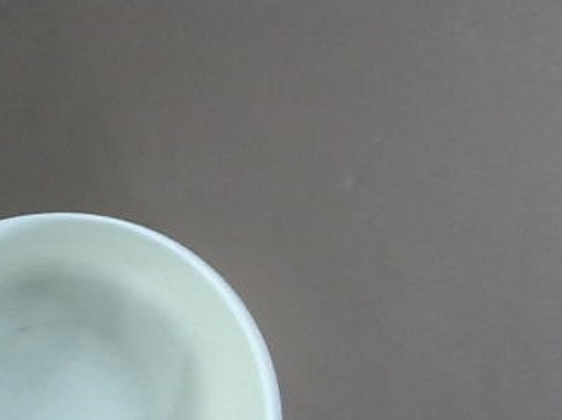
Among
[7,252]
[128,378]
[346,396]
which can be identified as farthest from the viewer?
[346,396]

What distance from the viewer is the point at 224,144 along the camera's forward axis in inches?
10.62

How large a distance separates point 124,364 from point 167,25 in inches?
4.35

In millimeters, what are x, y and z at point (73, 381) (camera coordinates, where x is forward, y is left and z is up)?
(246, 63, -52)

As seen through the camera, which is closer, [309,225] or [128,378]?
[128,378]

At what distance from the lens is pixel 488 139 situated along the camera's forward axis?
288 millimetres

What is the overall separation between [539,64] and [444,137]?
0.044m

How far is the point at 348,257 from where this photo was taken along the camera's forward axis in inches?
10.82

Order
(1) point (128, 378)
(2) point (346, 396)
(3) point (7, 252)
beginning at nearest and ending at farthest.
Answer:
(3) point (7, 252) → (1) point (128, 378) → (2) point (346, 396)

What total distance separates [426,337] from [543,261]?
4.8 centimetres

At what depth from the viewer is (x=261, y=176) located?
271 mm

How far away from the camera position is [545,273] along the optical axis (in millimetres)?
288

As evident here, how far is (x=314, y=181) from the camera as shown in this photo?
0.275 meters

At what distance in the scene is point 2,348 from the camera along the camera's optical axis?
241 millimetres

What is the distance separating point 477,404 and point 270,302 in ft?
0.248

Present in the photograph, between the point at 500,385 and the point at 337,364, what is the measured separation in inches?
2.15

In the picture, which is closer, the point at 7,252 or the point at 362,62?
the point at 7,252

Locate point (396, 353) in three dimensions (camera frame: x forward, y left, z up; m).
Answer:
(0.275, -0.037, -0.046)

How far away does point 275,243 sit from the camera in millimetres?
270

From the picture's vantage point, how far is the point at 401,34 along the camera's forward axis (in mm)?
285

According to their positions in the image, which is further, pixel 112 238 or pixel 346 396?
pixel 346 396

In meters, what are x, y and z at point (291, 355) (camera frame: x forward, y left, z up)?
(0.268, -0.003, -0.046)

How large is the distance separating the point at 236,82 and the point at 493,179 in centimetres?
9.3
